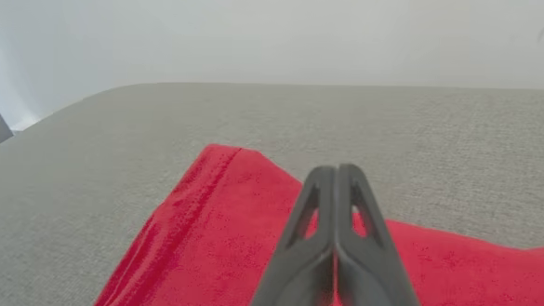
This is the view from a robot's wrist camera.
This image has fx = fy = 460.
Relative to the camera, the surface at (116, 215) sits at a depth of 34.6 centimetres.
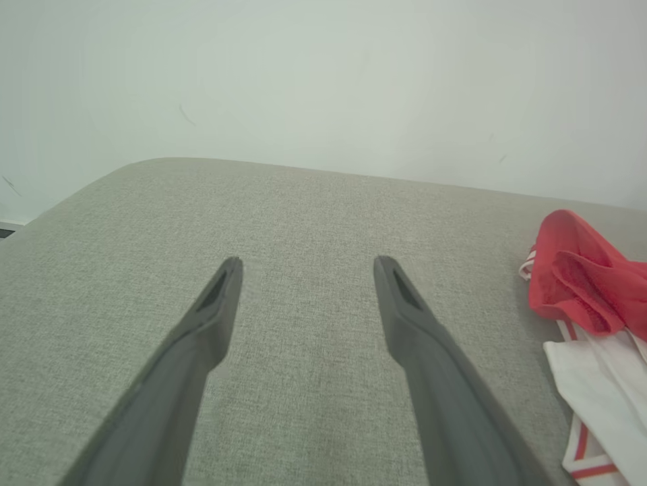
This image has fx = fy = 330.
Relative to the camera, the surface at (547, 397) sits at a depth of 19.5 centimetres.
